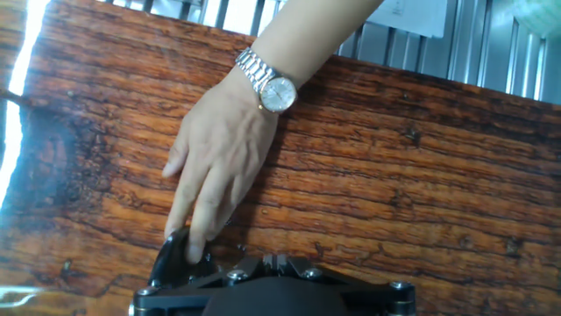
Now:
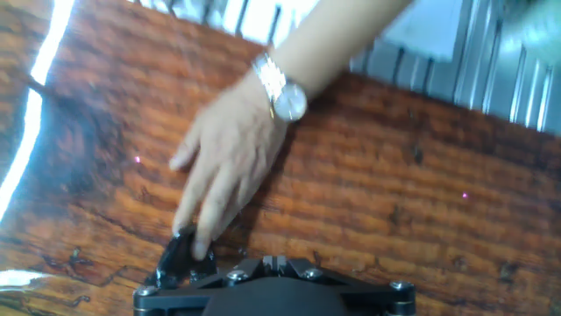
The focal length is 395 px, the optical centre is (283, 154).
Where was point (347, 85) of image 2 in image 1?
[337, 70]
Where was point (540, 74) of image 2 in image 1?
[534, 45]
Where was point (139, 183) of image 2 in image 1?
[127, 188]
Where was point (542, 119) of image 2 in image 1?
[538, 90]
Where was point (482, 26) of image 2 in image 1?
[472, 2]
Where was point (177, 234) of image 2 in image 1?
[170, 238]
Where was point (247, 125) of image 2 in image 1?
[236, 121]
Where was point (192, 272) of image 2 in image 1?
[189, 275]
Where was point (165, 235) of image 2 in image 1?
[158, 239]
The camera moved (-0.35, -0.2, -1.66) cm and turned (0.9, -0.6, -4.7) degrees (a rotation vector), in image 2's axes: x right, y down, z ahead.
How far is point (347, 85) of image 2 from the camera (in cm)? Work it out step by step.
In image 1: (337, 70)
Lens distortion: small
Without the rotation = (337, 70) rotated by (-0.9, 0.6, 4.7) degrees = (347, 81)
Disparity in y = 81 - 85 = -4 px, too small to triangulate
Depth by eye ≈ 48.3 cm
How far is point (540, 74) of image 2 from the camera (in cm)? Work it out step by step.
In image 1: (534, 45)
Lens distortion: small
Without the rotation = (534, 45) rotated by (-0.9, 0.6, 4.7) degrees = (547, 72)
Disparity in x = 547 - 540 = 7 px, too small to triangulate
Depth by eye ≈ 52.6 cm
